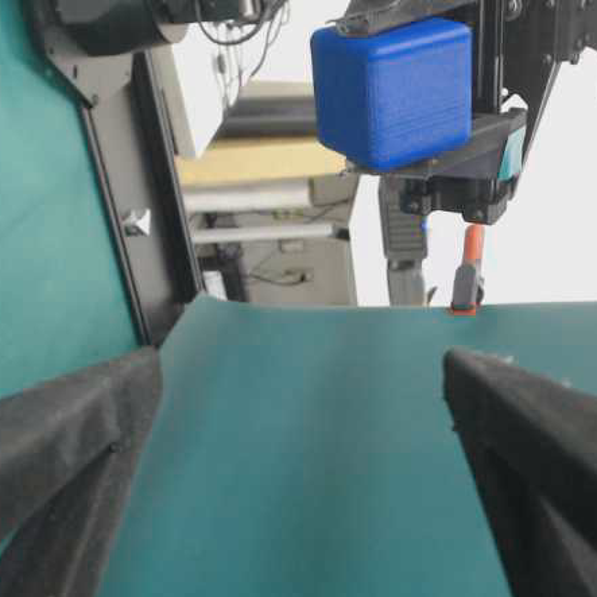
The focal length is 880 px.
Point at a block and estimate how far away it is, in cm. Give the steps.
Pixel: (394, 89)
Edge pixels: (315, 103), (472, 89)
Size in pixels = √((472 − 315)² + (103 − 89)²) = 158 px
Physical size ≈ 5.1 cm
Depth = focal length × physical size / size in pixels = 880 × 5.1 / 158 = 28.4 cm
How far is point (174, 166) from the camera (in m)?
0.836
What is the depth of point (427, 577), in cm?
57.8
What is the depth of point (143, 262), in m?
0.790
